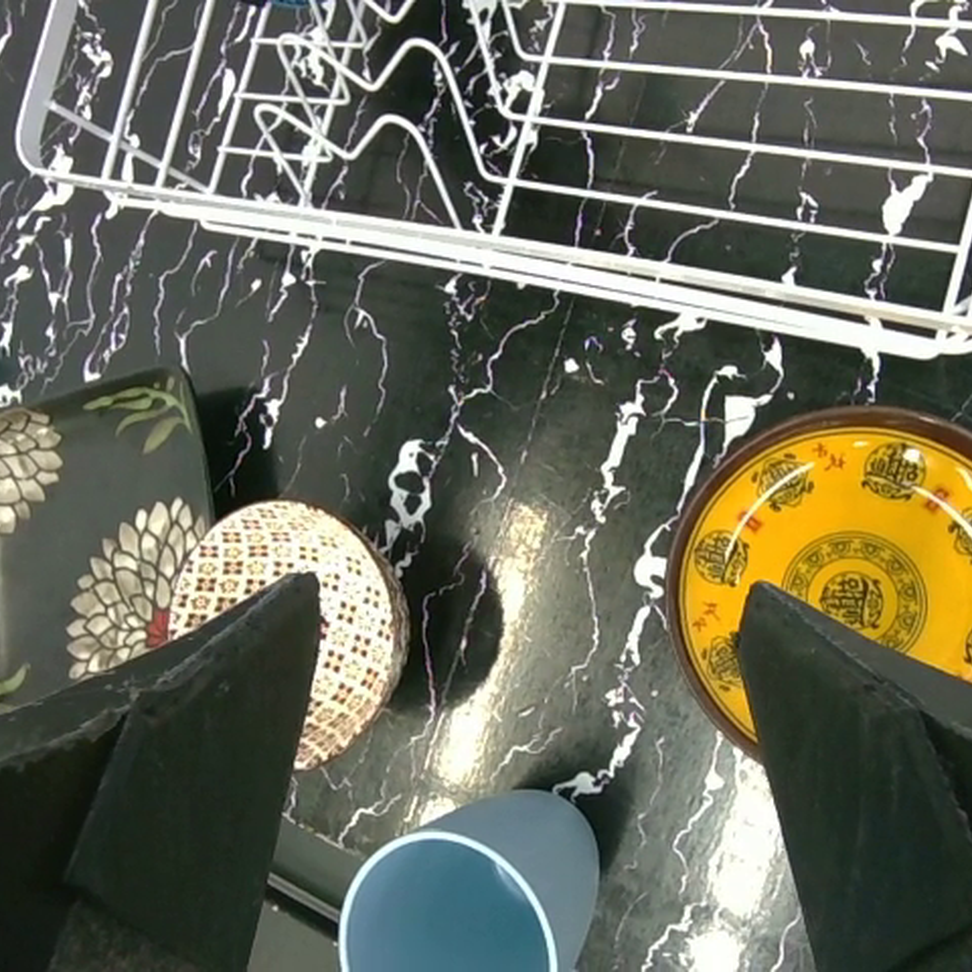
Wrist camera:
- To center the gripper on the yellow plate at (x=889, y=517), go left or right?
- In this image, the yellow plate at (x=889, y=517) sits on the gripper's right.
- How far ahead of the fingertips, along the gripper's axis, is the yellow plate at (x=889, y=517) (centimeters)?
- In the pointing direction, the distance still to close between the jaws and the yellow plate at (x=889, y=517) is 11.5 centimeters.
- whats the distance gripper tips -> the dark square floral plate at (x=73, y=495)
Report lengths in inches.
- Measured at the fingertips, my distance to the dark square floral plate at (x=73, y=495) is 15.8 inches.
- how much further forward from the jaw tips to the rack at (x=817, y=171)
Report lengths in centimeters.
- The fingertips would draw even with the rack at (x=817, y=171) after a forward move of 24.6 centimeters.
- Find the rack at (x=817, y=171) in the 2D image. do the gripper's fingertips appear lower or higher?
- In the 2D image, the gripper's fingertips appear lower than the rack at (x=817, y=171).
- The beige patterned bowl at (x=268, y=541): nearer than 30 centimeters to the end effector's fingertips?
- Yes.
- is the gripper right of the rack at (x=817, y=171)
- No.
